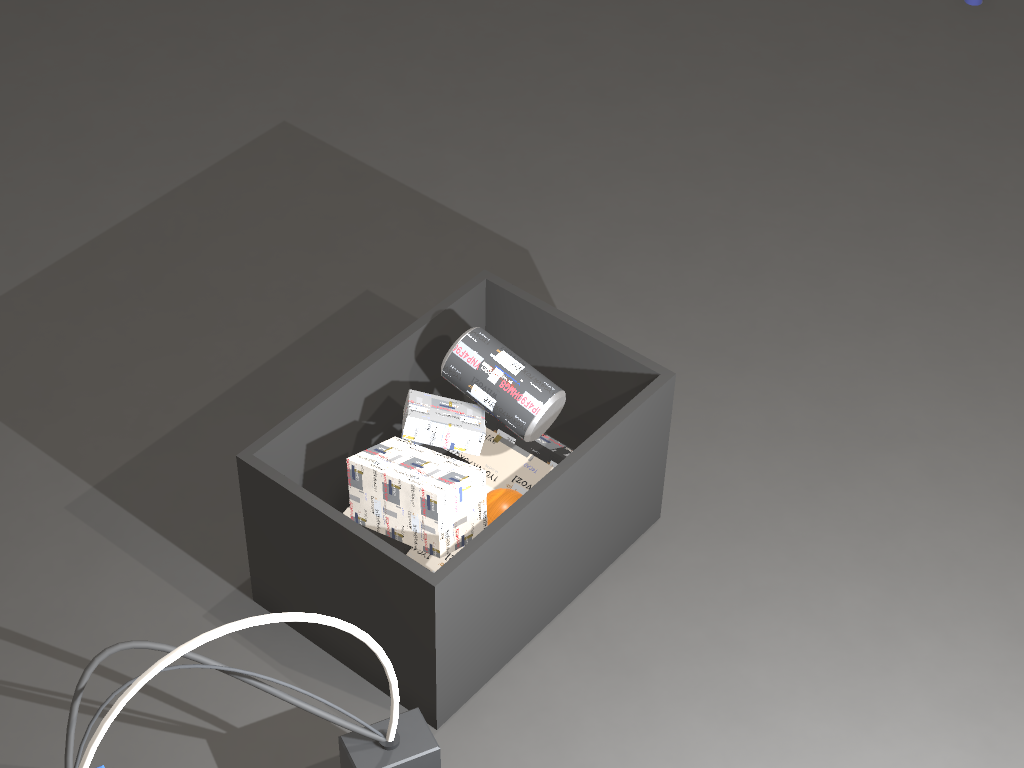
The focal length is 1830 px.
Query: What depth would a depth sensor at the camera report for pixel x=130, y=461?
A) 0.44 meters B) 0.73 meters C) 1.24 meters D) 2.09 meters
Result: D)
Query: what is distance of the can located at x=503, y=384 to the camera
A) 3.08 meters B) 1.88 meters
Result: B)
Query: Between pixel x=49, y=179 and the box located at x=417, y=496, what's closest to the camera?
A) pixel x=49, y=179 B) the box located at x=417, y=496
Result: B)
Query: Please report the distance between the lens and pixel x=709, y=547.
A) 1.00 meters B) 2.02 meters
Result: B)
